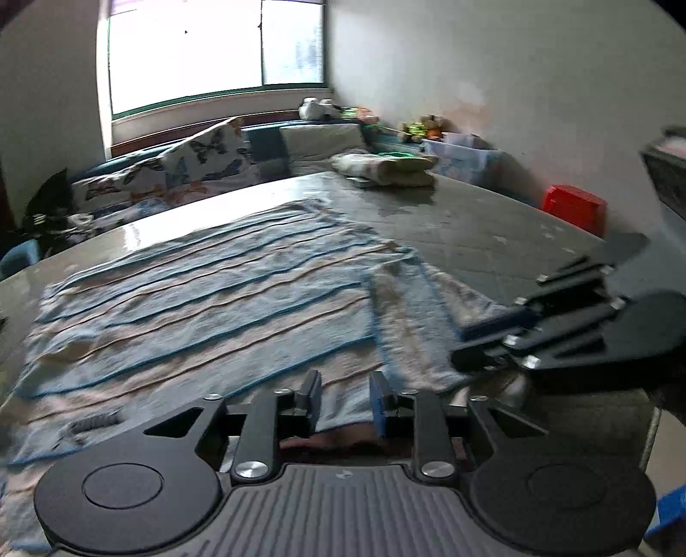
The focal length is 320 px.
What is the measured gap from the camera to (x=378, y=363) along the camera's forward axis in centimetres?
20.1

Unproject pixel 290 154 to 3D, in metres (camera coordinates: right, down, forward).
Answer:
(-0.374, -0.993, 1.963)

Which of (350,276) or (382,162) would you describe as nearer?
(350,276)

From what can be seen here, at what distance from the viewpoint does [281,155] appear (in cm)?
198.0

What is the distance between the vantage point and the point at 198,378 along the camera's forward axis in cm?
19.5

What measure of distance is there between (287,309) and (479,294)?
16.4 centimetres

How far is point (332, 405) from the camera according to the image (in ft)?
0.575

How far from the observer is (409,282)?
0.276 meters

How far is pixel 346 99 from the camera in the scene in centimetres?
255.5

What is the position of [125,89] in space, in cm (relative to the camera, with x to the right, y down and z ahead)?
(-180.9, -173.8, 169.2)

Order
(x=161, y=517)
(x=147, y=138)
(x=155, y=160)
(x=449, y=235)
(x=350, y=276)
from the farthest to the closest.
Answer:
(x=147, y=138), (x=155, y=160), (x=449, y=235), (x=350, y=276), (x=161, y=517)

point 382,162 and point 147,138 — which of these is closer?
point 382,162

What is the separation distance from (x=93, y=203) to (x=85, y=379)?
1.750m

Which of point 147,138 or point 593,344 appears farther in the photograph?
point 147,138

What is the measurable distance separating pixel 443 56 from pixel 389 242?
83.83 inches

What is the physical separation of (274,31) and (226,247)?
3045 millimetres

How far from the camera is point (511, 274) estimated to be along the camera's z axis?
31.0cm

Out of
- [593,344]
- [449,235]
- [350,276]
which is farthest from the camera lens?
[449,235]

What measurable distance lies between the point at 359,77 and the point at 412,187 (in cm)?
247.0

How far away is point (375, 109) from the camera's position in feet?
7.673

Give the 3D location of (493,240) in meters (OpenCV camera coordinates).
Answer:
(0.192, -0.080, 0.381)

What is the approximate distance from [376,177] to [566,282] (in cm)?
44.1

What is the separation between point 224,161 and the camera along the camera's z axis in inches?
66.54
